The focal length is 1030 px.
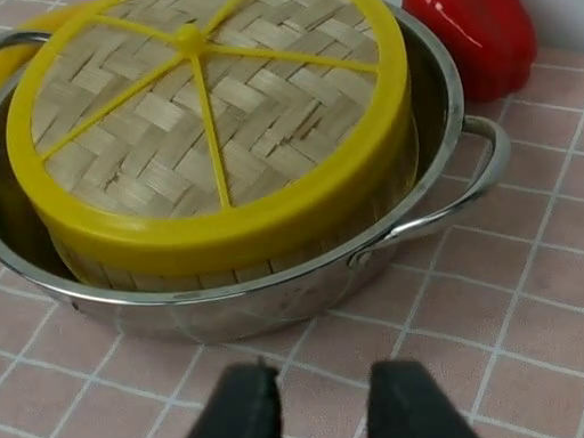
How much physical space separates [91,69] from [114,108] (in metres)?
0.041

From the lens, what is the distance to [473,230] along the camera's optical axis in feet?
1.886

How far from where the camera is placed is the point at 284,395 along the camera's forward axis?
51.5cm

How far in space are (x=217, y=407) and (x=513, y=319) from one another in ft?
1.450

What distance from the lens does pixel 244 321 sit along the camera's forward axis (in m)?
0.506

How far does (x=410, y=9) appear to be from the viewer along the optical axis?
64.8cm

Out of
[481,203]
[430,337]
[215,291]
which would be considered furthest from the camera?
[481,203]

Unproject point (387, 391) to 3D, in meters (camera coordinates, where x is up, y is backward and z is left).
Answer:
(-0.018, -0.107, -0.010)

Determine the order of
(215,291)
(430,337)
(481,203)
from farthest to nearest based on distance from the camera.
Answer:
(481,203), (430,337), (215,291)

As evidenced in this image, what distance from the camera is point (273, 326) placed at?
52.8 centimetres

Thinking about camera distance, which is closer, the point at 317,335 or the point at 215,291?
the point at 215,291

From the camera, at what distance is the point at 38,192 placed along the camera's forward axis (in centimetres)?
52.6

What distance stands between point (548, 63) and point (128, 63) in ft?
0.923

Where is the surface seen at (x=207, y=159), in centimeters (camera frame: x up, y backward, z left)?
(3.0, -50.9, 4.2)

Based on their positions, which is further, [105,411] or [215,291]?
[105,411]

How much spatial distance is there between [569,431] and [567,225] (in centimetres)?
13.4

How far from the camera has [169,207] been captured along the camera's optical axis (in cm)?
50.0

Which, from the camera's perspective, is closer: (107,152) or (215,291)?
(215,291)

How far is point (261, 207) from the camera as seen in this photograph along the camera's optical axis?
0.492 m

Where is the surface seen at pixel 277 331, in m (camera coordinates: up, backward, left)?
(-0.059, -0.543, 0.007)

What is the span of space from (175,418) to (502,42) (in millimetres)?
301

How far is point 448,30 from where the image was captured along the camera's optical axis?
0.631 m

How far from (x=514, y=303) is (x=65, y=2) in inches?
18.56
